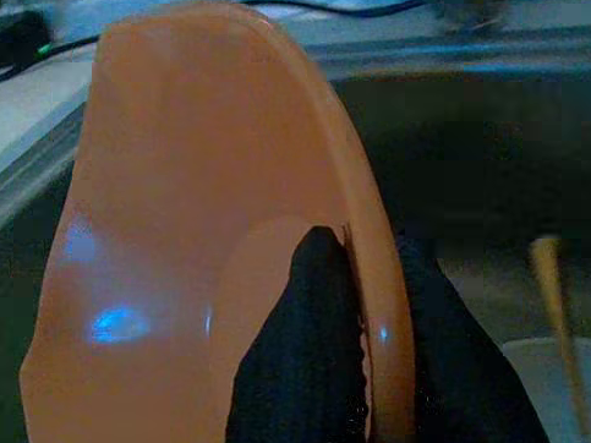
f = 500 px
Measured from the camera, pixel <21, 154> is 33.9 cm away.
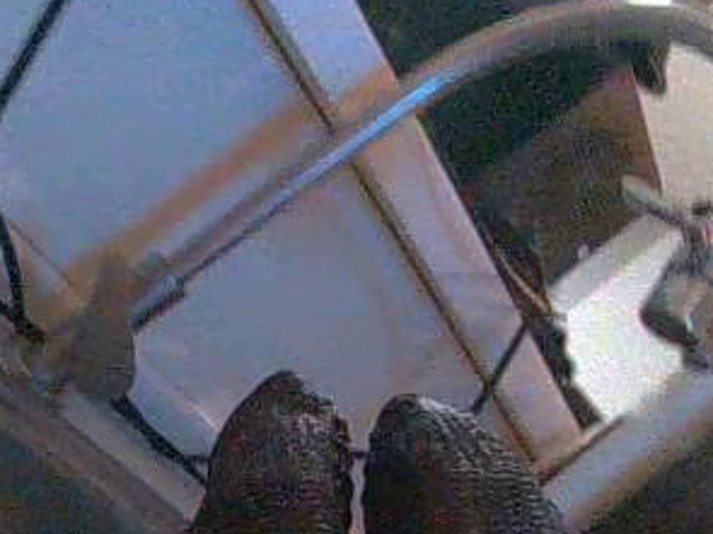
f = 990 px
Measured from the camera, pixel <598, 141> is 62.7 cm away.
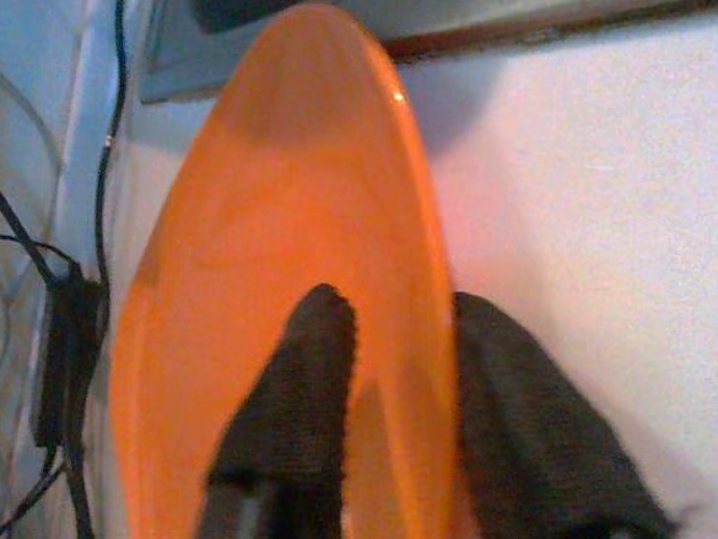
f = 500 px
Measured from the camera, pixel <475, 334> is 8.3 cm away.
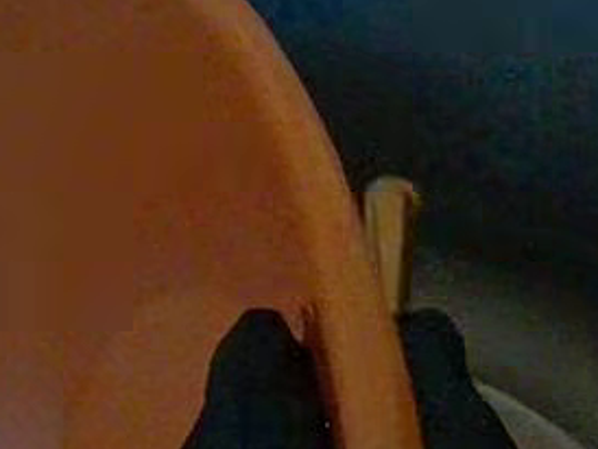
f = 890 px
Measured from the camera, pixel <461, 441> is 7.0 cm away.
